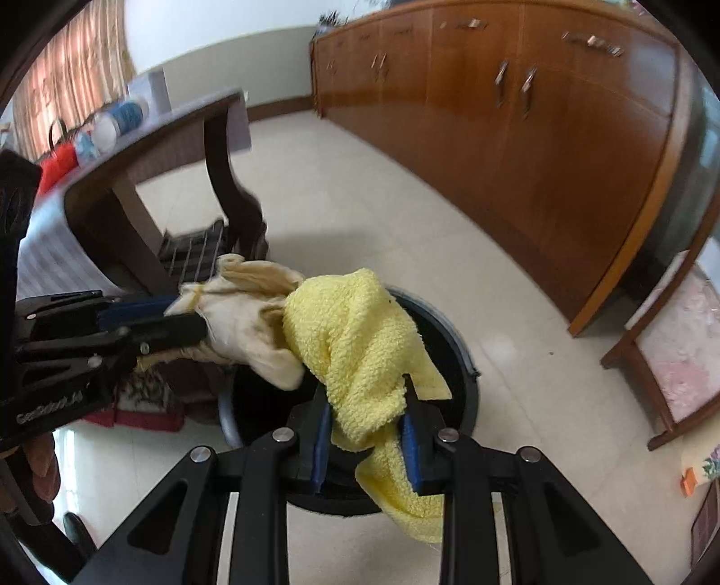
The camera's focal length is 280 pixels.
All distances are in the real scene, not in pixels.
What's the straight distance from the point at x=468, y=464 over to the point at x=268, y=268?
0.118 metres
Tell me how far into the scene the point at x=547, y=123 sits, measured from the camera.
0.400 metres
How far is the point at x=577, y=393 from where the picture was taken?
0.446 metres
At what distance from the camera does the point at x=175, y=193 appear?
1.091 metres
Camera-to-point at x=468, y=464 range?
0.064 metres
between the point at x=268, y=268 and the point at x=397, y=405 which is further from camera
the point at x=268, y=268
